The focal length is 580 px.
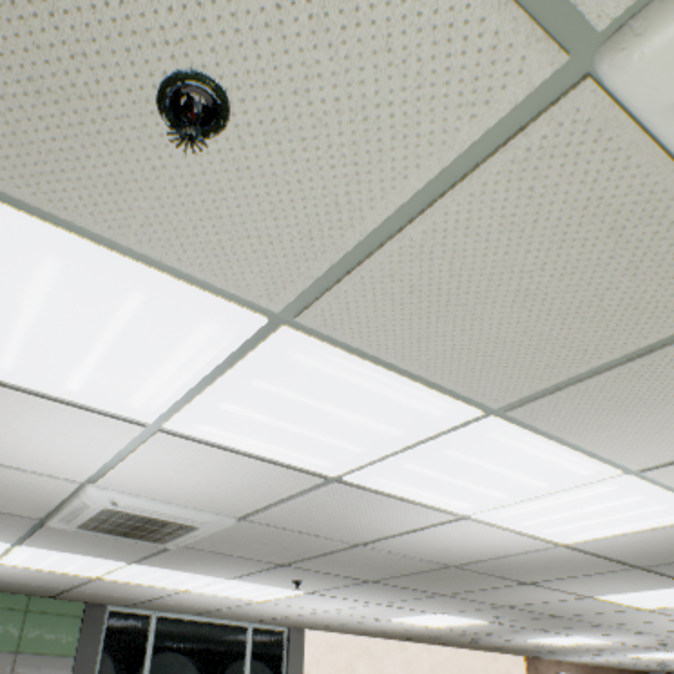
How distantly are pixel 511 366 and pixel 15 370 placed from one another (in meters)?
1.76

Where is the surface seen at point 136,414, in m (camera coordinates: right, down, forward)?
(-0.84, 0.33, 2.33)

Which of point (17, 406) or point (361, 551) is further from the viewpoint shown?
point (361, 551)

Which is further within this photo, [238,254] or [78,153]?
[238,254]

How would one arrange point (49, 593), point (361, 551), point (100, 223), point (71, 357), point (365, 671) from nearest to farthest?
point (100, 223)
point (71, 357)
point (361, 551)
point (49, 593)
point (365, 671)

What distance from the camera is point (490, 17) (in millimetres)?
1085

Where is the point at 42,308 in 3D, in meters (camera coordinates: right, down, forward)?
(-0.90, -0.08, 1.74)

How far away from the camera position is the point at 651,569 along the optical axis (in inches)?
181

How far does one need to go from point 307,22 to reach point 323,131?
0.69 ft

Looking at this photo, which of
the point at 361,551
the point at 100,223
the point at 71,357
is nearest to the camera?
the point at 100,223

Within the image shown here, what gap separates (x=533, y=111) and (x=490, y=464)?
186cm

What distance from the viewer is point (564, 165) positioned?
1.34 meters

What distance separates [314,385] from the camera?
2120 mm

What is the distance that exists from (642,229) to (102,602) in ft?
25.4

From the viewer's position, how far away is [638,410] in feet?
7.43

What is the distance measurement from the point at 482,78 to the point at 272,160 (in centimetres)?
44

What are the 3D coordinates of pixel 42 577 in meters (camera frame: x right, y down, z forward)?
(-3.12, 2.54, 5.59)

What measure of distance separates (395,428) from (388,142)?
1393mm

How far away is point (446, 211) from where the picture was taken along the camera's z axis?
56.5 inches

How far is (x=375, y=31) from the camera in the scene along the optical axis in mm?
1098

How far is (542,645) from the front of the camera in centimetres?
984

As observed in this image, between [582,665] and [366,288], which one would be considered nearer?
[366,288]

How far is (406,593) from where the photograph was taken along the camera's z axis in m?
5.75
